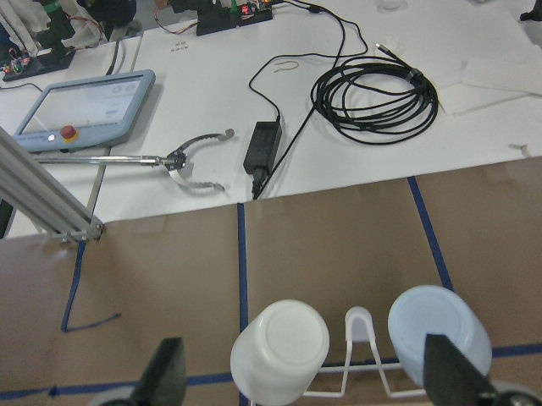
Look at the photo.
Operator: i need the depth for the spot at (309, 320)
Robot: Somewhere near 30.0 cm.
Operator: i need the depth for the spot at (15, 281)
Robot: Somewhere near 56.8 cm.
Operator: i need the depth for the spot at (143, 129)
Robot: Somewhere near 82.3 cm.
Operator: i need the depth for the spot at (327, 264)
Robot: Somewhere near 48.4 cm.
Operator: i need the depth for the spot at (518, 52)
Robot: Somewhere near 72.0 cm.
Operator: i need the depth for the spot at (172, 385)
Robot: Somewhere near 12.9 cm.
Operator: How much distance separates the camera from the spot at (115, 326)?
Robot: 49.5 cm or so.
